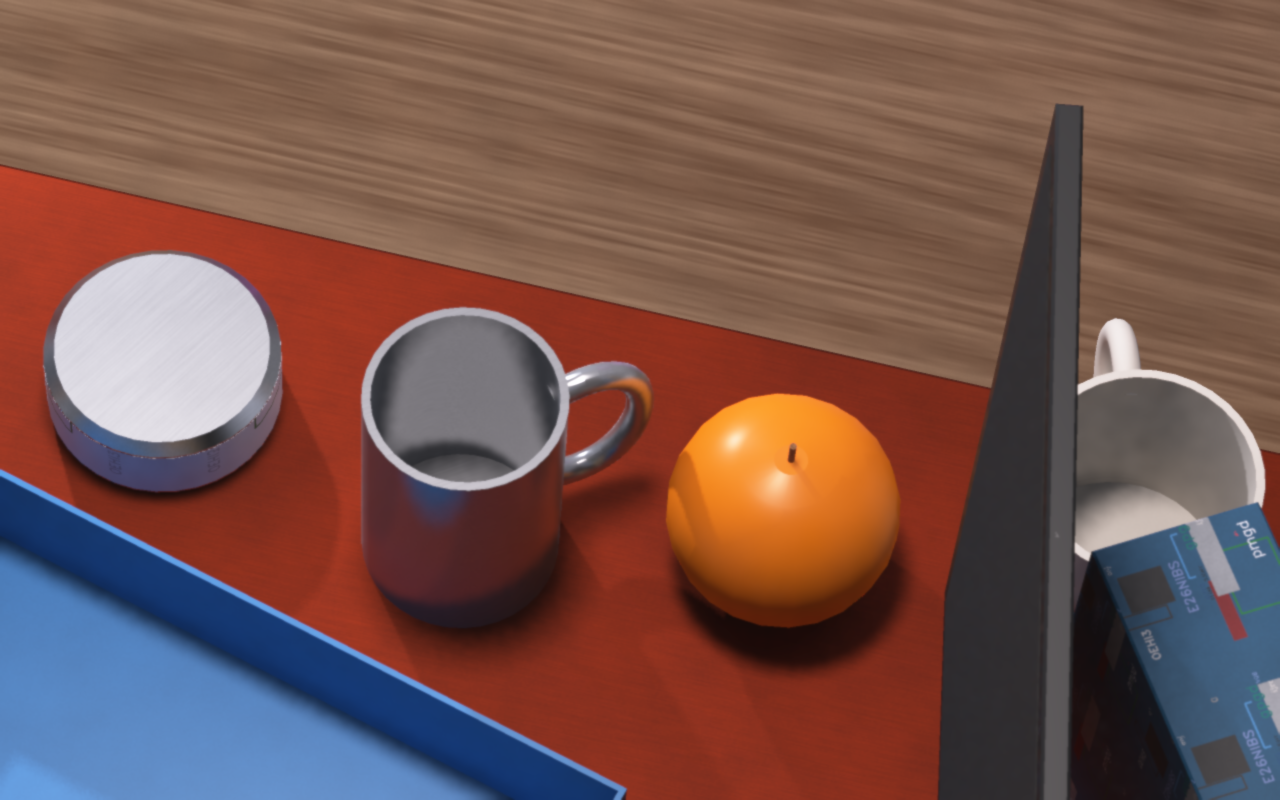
The mug seen at 475,429 lies at roughly 5.9ft from the camera.
The depth of the can seen at 163,370 is 5.9ft.
As for point 1031,667 and point 9,630, the farther away is point 9,630.
Subtracting the depth of point 1216,798 from that of point 166,215 gives 1.0ft.
Of point 200,721 and point 465,265, the one with the larger depth is point 465,265.
The 3D distance between the can seen at 163,370 and the mug seen at 475,429 comes to 0.4ft.
The distance of point 824,433 from point 1031,667 is about 1.3ft.
